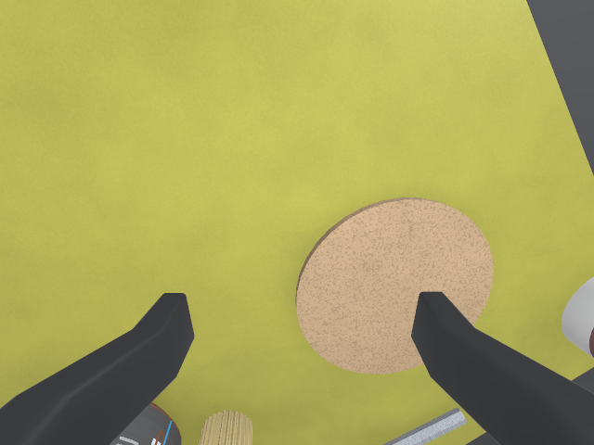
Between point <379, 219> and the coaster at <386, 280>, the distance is 3 cm.
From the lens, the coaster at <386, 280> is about 13 cm away.
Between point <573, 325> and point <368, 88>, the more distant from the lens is point <573, 325>.
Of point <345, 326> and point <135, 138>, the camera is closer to point <135, 138>.
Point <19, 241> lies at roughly 11 cm from the camera.
